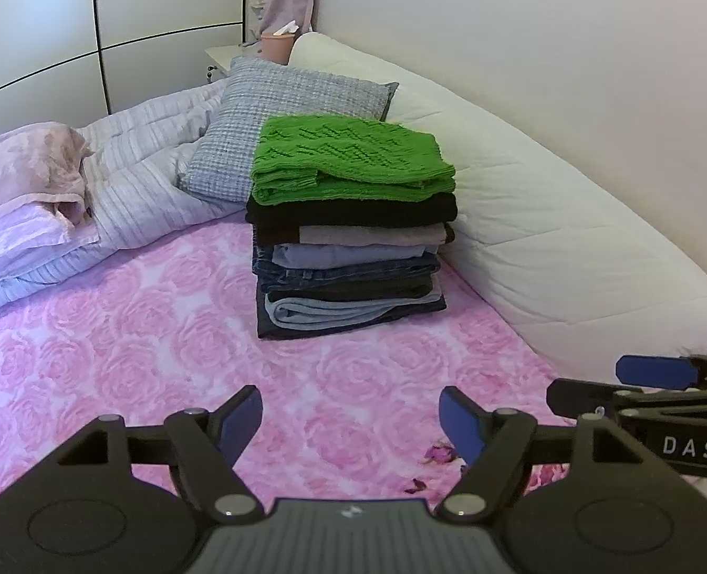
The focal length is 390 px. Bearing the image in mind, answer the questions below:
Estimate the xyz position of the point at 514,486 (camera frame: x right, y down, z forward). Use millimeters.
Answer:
(33, 40, 68)

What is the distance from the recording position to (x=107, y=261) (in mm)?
786

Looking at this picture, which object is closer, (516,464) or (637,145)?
(516,464)

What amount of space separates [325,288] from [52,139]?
0.800 metres

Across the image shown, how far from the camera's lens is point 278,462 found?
1.770 feet

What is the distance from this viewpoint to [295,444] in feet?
1.847

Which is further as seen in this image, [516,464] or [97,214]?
[97,214]

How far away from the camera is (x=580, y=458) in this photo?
68 millimetres

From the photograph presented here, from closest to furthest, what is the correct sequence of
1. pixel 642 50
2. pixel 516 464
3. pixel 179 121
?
pixel 516 464 < pixel 642 50 < pixel 179 121

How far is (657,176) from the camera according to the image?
518 millimetres

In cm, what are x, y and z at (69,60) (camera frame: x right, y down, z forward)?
(-132.8, -109.1, 125.0)

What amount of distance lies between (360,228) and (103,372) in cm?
53.2

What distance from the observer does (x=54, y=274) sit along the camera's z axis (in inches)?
26.12

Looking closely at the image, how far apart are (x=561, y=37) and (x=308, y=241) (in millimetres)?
627

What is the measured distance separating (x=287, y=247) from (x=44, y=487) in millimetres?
551

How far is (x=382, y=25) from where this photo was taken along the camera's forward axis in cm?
94.4

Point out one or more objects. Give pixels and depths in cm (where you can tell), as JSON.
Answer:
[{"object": "pink rose-print bedsheet", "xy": [126, 333], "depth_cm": 67.1}, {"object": "square grey waffle-weave pillow", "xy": [243, 114], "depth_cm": 79.2}, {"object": "ribbed pale-lilac duvet", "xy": [152, 176], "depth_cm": 81.4}, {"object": "long white quilted bolster", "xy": [546, 202], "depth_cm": 64.2}, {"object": "pink pot", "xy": [278, 47], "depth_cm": 126.3}, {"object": "crumpled mauve blanket", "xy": [21, 176]}]

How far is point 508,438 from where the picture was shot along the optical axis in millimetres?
80
